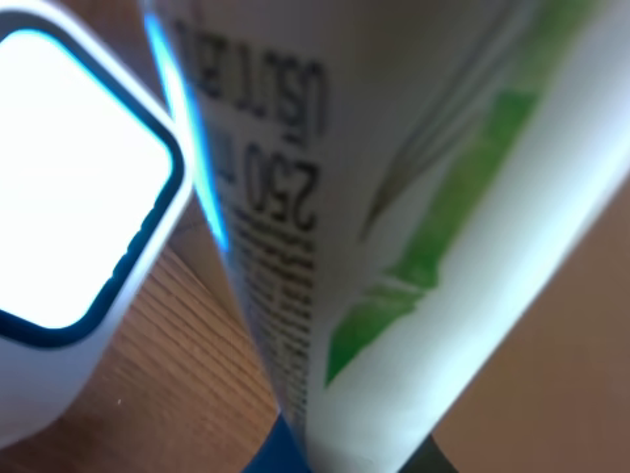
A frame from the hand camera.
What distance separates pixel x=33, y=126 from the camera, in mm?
It's about 132 millimeters away.
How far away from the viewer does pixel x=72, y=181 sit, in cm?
About 14.1 centimeters.
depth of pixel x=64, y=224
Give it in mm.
Maybe 138 millimeters.
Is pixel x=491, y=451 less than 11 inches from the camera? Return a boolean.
false
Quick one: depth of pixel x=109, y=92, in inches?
About 5.9 inches from the camera.
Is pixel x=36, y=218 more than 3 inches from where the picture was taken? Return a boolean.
true
